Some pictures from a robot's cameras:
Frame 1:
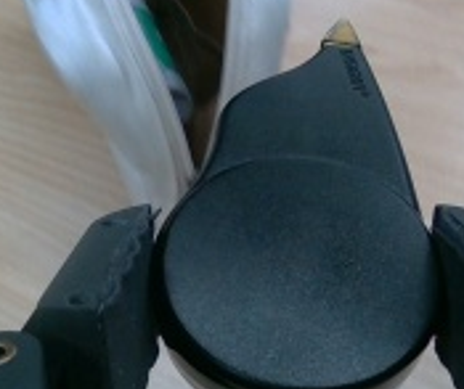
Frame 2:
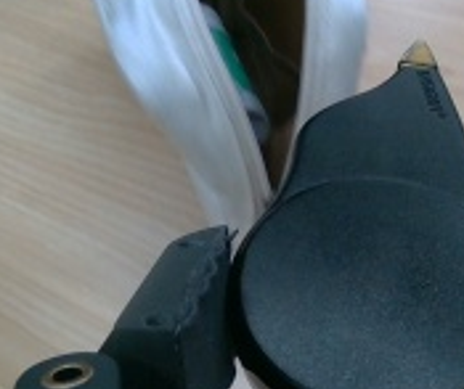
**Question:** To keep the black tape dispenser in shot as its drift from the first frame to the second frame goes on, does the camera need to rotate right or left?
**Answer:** Right

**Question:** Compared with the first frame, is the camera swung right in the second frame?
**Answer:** No

